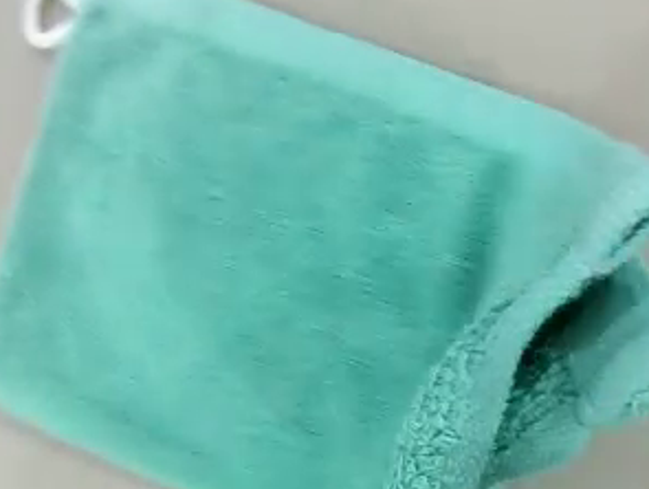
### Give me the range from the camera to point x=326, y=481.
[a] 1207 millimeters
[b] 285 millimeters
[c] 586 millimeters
[b]

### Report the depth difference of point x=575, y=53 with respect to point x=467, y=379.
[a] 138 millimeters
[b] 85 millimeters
[a]

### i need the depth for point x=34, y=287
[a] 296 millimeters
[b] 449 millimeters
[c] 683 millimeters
[a]

